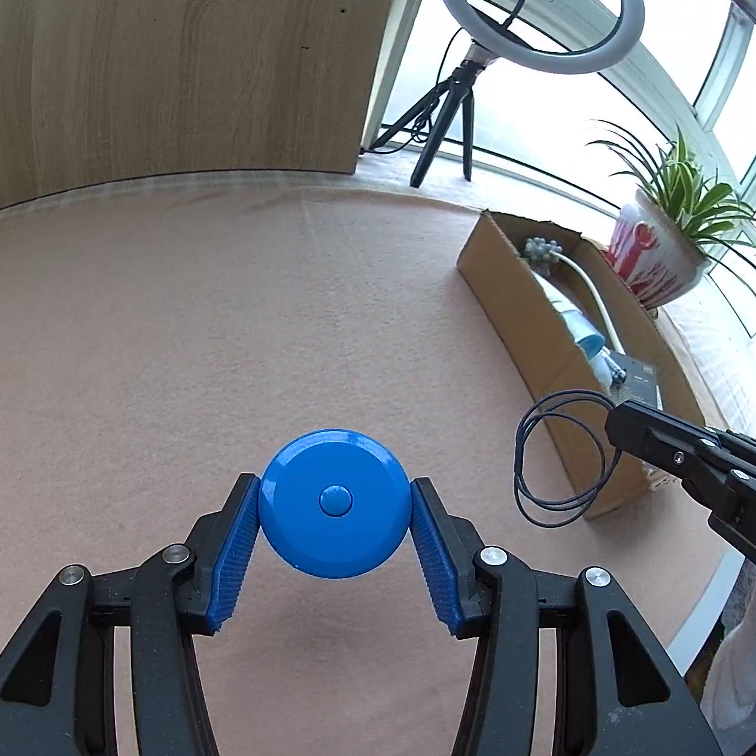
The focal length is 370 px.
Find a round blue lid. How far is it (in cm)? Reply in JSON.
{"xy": [334, 495], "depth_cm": 10.6}
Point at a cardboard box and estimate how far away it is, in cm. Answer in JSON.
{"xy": [550, 363], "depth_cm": 22.4}
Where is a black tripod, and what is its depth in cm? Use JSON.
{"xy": [457, 87], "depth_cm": 32.4}
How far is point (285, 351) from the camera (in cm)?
22.4
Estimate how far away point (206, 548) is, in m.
0.081
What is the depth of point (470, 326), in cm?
27.4
